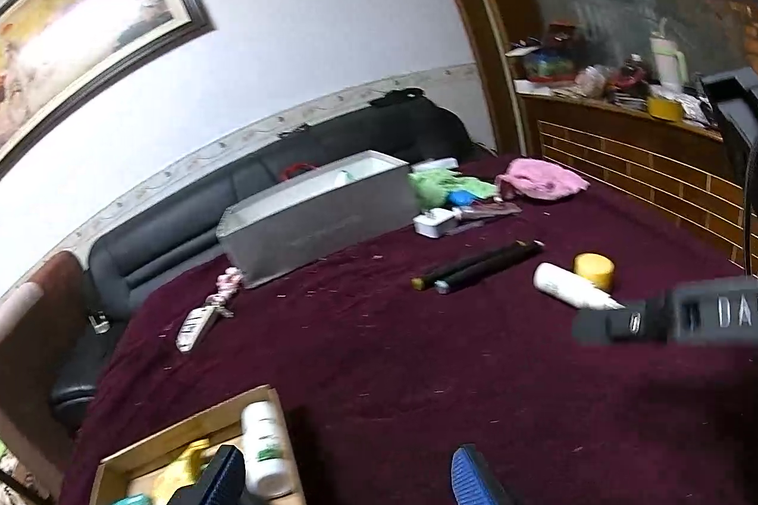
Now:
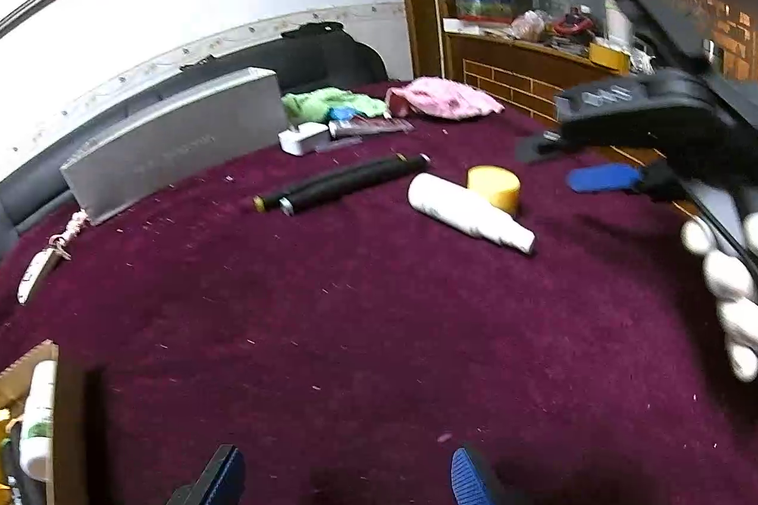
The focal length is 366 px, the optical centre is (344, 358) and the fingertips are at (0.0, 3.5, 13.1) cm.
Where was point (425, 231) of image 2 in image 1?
[550, 309]
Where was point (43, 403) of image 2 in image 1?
[267, 434]
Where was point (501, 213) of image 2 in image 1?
[602, 293]
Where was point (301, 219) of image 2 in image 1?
[454, 296]
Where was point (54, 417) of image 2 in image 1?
[286, 445]
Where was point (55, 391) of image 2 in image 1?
[281, 424]
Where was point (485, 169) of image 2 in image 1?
[588, 256]
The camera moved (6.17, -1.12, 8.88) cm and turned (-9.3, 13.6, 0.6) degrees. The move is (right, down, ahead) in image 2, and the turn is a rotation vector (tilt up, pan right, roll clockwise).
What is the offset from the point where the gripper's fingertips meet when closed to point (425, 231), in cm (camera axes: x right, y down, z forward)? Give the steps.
In image 1: (550, 309)
Lens distortion: too large to triangulate
Estimated depth ≈ 24.9 cm
Right of the camera ≈ 5.8 cm
Down from the camera ≈ -9.2 cm
Offset = (right, down, depth) − fingertips = (5.8, -9.2, 24.9) − (0.0, 3.5, 13.1) = (5.8, -12.7, 11.8) cm
If I closed now, would that point be between the fingertips? no
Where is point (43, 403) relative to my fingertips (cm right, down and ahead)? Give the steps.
In image 1: (267, 434)
Lens distortion: too large to triangulate
Estimated depth ≈ 16.3 cm
Right of the camera ≈ -18.1 cm
Down from the camera ≈ 2.7 cm
Offset = (right, down, depth) − fingertips = (-18.1, 2.7, 16.3) − (0.0, 3.5, 13.1) = (-18.1, -0.8, 3.2) cm
If I closed now, would that point be between the fingertips? no
